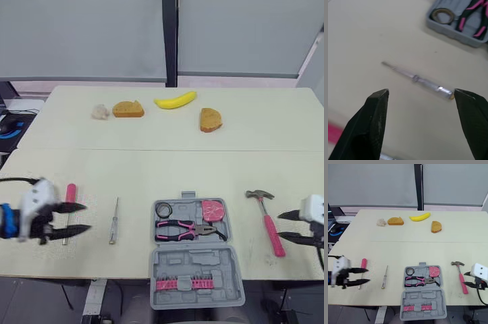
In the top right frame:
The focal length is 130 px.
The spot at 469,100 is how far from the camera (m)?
Roughly 0.075 metres from the viewpoint.

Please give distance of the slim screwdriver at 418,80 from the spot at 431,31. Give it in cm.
My estimate is 10.5 centimetres.

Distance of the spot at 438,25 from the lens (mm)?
It's roughly 238 millimetres from the lens.

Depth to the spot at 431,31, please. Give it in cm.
I'd estimate 25.3 centimetres.

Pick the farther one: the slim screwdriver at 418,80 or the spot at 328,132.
the slim screwdriver at 418,80

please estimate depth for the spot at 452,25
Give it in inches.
I'd estimate 9.8 inches.

